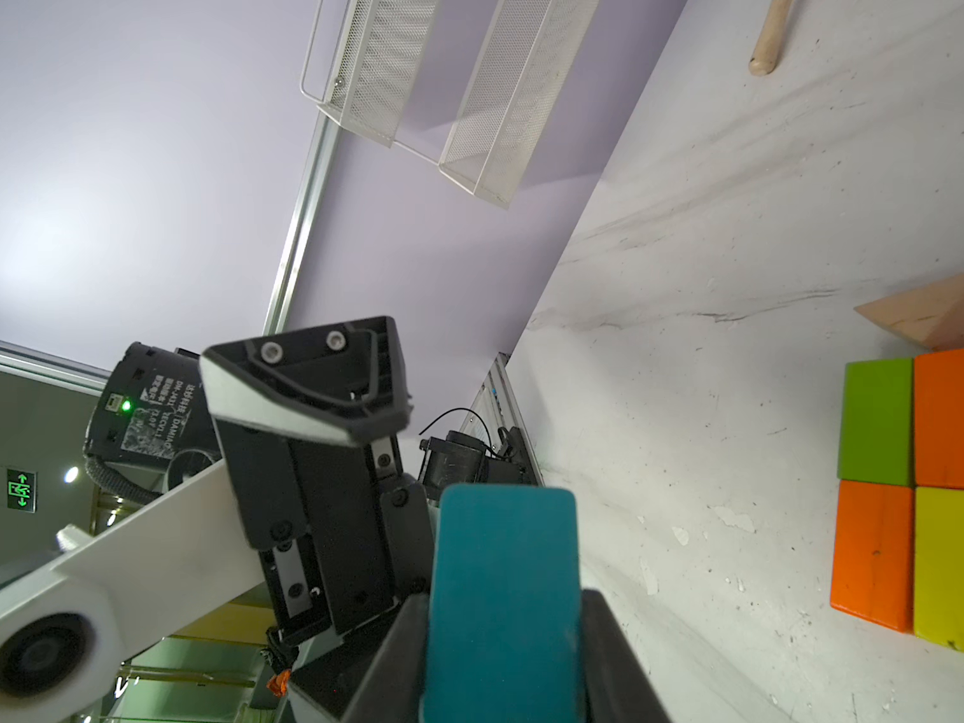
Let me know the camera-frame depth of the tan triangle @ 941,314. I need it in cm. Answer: 20.7 centimeters
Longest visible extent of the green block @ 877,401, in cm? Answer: 5.9 centimeters
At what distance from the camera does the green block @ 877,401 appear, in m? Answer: 0.220 meters
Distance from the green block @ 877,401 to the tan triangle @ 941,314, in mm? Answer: 47 millimeters
